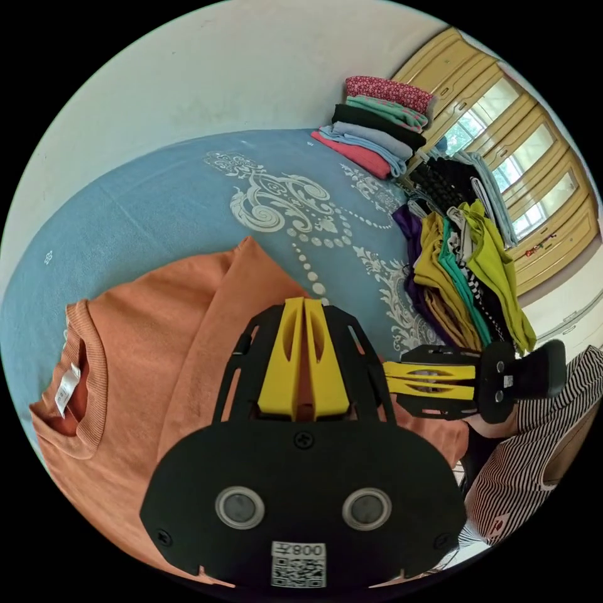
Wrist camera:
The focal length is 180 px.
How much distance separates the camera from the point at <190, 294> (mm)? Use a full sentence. In this image, the depth of the point at <190, 294> is roughly 194 mm.
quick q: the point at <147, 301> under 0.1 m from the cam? No
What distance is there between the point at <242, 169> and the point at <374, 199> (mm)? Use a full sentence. The distance of the point at <242, 169> from the point at <374, 199> is about 509 mm.
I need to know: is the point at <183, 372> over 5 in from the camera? Yes
